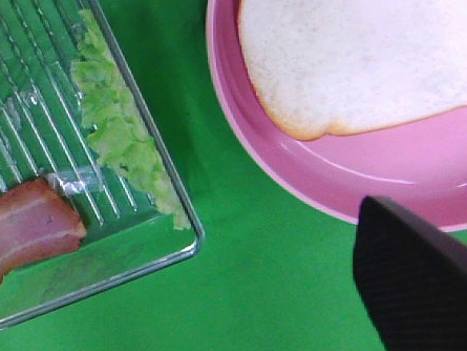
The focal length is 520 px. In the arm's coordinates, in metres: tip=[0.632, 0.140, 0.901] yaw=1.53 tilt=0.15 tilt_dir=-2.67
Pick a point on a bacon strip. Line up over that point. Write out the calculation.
Bacon strip: pixel (32, 227)
Where the gripper would land: (186, 87)
Error right in the image ≈ -0.089 m
Error up in the image ≈ -0.086 m
Image right, in the arm's axes = (cos(yaw), sin(yaw)) = (cos(1.53), sin(1.53)) = (0.041, 0.999)
Image up, in the arm's axes = (-sin(yaw), cos(yaw)) = (-0.999, 0.041)
Move = error right · image right + error up · image up = -0.089 · (0.041, 0.999) + (-0.086) · (-0.999, 0.041) = (0.082, -0.092) m
Target = tip + move = (0.632, 0.140) + (0.082, -0.092) = (0.714, 0.048) m
Distance to move = √(0.082² + (-0.092)²) = 0.123 m
Lined up already (within 0.02 m)? 0.123 ≥ 0.02, so no
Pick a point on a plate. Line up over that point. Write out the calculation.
Plate: pixel (440, 165)
Where the gripper would land: (186, 87)
Error right in the image ≈ 0.138 m
Error up in the image ≈ -0.036 m
Image right, in the arm's axes = (cos(yaw), sin(yaw)) = (cos(1.53), sin(1.53)) = (0.041, 0.999)
Image up, in the arm's axes = (-sin(yaw), cos(yaw)) = (-0.999, 0.041)
Move = error right · image right + error up · image up = 0.138 · (0.041, 0.999) + (-0.036) · (-0.999, 0.041) = (0.042, 0.136) m
Target = tip + move = (0.632, 0.140) + (0.042, 0.136) = (0.674, 0.276) m
Distance to move = √(0.042² + 0.136²) = 0.142 m
Lined up already (within 0.02 m)? 0.142 ≥ 0.02, so no
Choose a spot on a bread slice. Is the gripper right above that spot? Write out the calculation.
Bread slice: pixel (373, 27)
Where the gripper would land: (186, 87)
Error right in the image ≈ 0.088 m
Error up in the image ≈ 0.038 m
Image right, in the arm's axes = (cos(yaw), sin(yaw)) = (cos(1.53), sin(1.53)) = (0.041, 0.999)
Image up, in the arm's axes = (-sin(yaw), cos(yaw)) = (-0.999, 0.041)
Move = error right · image right + error up · image up = 0.088 · (0.041, 0.999) + 0.038 · (-0.999, 0.041) = (-0.034, 0.089) m
Target = tip + move = (0.632, 0.140) + (-0.034, 0.089) = (0.598, 0.229) m
Distance to move = √((-0.034)² + 0.089²) = 0.095 m
Lined up (within 0.02 m)? 0.095 ≥ 0.02, so no
